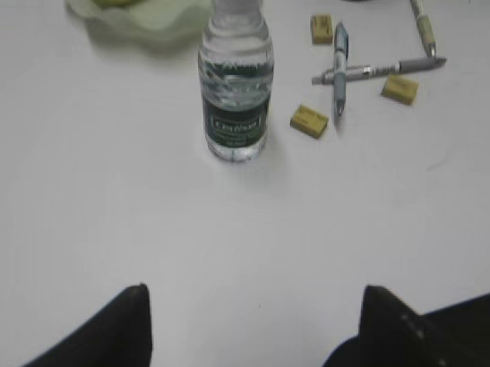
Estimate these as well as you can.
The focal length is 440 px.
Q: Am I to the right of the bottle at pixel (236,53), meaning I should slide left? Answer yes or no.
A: Yes.
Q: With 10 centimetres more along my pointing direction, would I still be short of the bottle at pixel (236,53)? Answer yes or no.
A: Yes.
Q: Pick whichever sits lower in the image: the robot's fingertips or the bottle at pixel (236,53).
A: The robot's fingertips.
